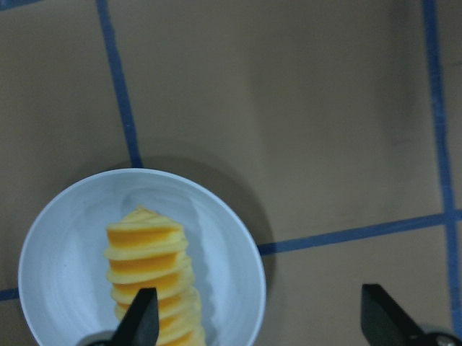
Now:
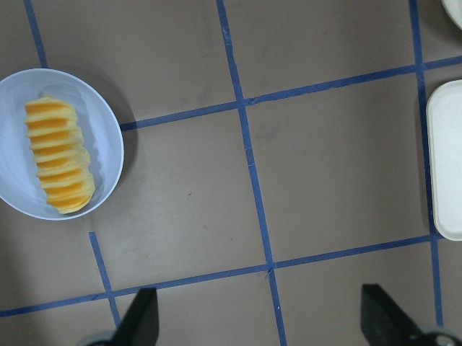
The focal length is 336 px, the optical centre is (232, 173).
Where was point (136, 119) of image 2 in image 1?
[277, 239]
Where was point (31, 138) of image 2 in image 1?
[118, 286]
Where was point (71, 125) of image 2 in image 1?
[182, 257]
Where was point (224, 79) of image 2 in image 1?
[425, 180]
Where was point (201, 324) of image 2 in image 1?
out of view
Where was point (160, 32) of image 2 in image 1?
[327, 106]
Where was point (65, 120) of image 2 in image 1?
[174, 254]
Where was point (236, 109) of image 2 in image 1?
[441, 226]
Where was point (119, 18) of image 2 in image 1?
[261, 84]
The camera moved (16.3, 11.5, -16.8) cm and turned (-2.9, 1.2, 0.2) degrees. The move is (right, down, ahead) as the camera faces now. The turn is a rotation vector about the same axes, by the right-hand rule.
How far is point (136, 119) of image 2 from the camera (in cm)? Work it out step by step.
Match in image 1: (277, 239)
Lens distortion: small
Corrected for the turn = (277, 239) rotated by (2.9, -1.2, -0.2) degrees = (270, 221)
Shift in x = 270 - 136 = 134 px
Pixels from centre = 270 - 232 = 38 px
Depth = (focal length * move right - pixels from centre * move ahead) / shift = (336 * 16.3 - 38 * (-16.8)) / 134 = (5476.8 - (-638.4)) / 134 = 6115.2 / 134 = 45.6 cm
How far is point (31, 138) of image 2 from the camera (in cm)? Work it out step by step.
Match in image 1: (118, 286)
Lens distortion: small
Corrected for the turn = (118, 286) rotated by (2.9, -1.2, -0.2) degrees = (112, 269)
Shift in y = 269 - 138 = 131 px
Pixels from centre = 269 - 173 = 96 px
Depth = (focal length * move down - pixels from centre * move ahead) / shift = (336 * 11.5 - 96 * (-16.8)) / 131 = (3864 - (-1612.8)) / 131 = 5476.8 / 131 = 41.8 cm
